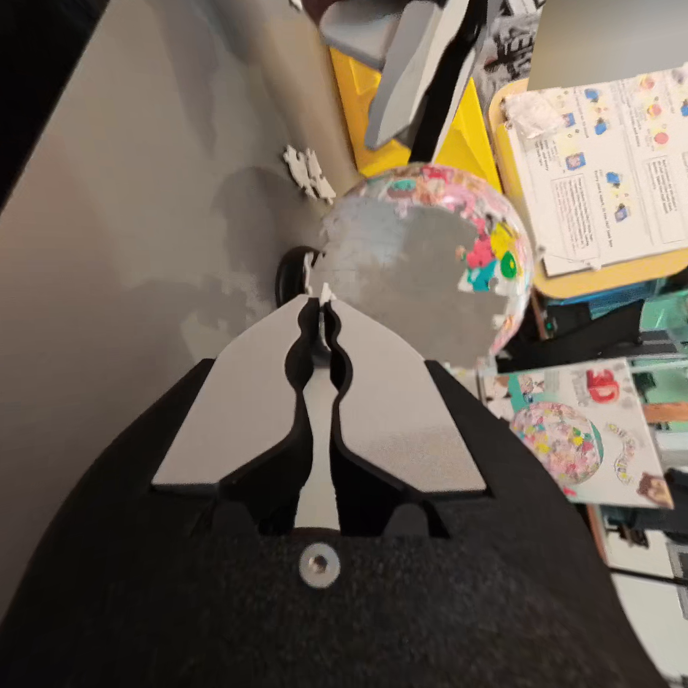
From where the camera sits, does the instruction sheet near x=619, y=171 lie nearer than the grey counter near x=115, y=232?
no
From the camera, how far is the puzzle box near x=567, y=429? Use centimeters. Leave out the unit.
53.0
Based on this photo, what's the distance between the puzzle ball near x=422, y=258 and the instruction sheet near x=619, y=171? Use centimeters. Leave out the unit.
56.3
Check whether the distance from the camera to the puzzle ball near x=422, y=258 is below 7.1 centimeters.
no
